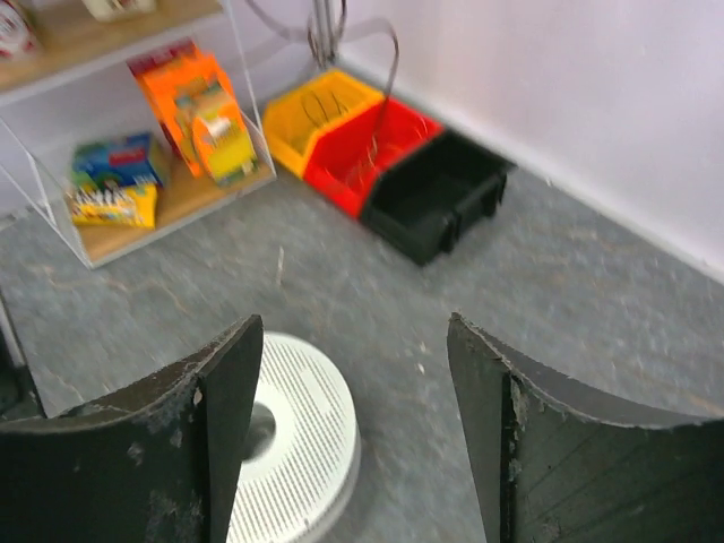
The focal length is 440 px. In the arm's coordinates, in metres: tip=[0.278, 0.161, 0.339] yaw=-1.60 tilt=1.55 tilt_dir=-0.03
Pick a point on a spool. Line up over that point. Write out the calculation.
Spool: pixel (300, 468)
Spot straight below the gripper: (378, 512)
Gap right in the image: about -0.064 m
Gap up in the image: about 0.024 m
Image right, in the arm's axes = (cos(yaw), sin(yaw)) = (cos(-1.60), sin(-1.60)) = (-0.029, -1.000)
Image up, in the arm's axes = (-sin(yaw), cos(yaw)) = (1.000, -0.029)
Move = gap right * image right + gap up * image up = -0.064 * (-0.029, -1.000) + 0.024 * (1.000, -0.029) = (0.026, 0.063) m
Target = tip + move = (0.278, 0.161) + (0.026, 0.063) = (0.304, 0.224) m
Distance to move = sqrt(0.026^2 + 0.063^2) = 0.068 m
Lined up already (within 0.02 m)? 0.068 >= 0.02, so no
